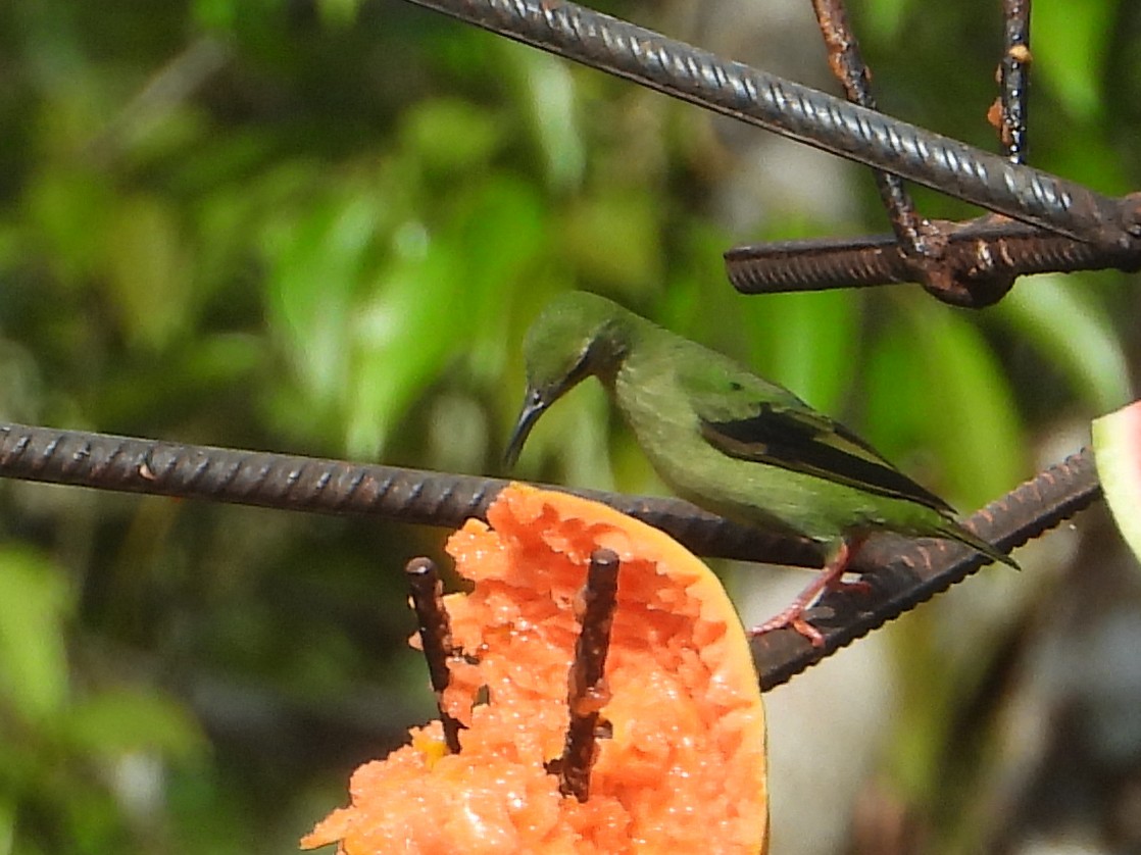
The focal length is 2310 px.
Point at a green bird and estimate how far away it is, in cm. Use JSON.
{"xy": [732, 439], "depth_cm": 43.5}
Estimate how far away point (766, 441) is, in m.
0.43
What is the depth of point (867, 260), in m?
0.37
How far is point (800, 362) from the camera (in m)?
0.54
